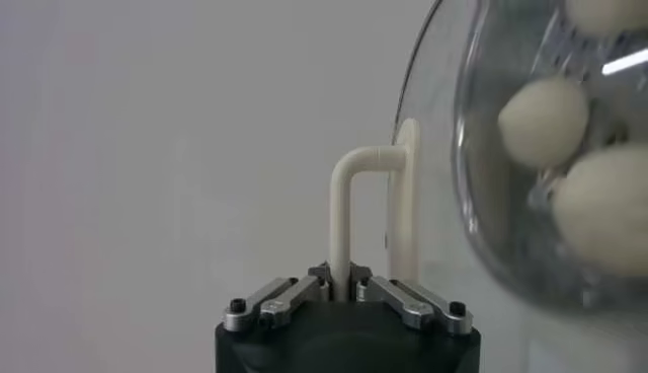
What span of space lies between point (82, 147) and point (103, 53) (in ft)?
0.480

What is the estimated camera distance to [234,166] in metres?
0.488

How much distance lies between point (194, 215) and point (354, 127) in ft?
0.876

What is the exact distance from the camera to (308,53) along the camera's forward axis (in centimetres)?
50.7

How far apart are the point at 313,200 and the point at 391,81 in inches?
8.54

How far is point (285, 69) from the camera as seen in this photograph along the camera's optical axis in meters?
0.503

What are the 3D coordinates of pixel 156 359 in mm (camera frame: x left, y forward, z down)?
(235, 464, 234)

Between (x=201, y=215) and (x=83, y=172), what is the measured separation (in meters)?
0.186

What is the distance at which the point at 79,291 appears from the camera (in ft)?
1.530

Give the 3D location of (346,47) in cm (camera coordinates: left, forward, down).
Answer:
(-3.5, 51.1, -22.2)

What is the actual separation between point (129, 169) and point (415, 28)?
485 millimetres

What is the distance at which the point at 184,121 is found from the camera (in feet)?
1.611

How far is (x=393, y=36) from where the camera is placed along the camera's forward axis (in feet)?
1.697

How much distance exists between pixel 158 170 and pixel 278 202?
0.594 feet

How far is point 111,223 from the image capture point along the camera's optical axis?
47.6 cm

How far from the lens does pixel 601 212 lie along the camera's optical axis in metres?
0.176

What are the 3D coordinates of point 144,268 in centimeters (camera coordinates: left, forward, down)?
(25.5, 47.2, 10.8)

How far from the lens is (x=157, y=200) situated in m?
0.480
